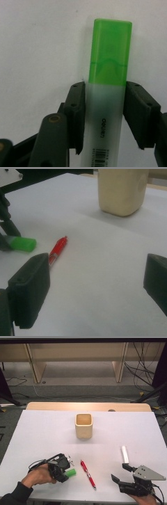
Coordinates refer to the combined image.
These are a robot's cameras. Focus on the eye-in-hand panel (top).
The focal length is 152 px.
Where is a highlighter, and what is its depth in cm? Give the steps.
Position in the image: (107, 86)
Opposite edges: (86, 92), (123, 96)
Apparent size = sqrt((123 - 86)^2 + (96 - 92)^2) = 37 px
True size ≈ 2.1 cm
Depth = focal length * true size / apparent size = 152 * 2.1 / 37 = 8.6 cm
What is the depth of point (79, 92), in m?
0.083
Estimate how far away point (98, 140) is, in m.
0.086
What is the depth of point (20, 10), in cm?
10.8
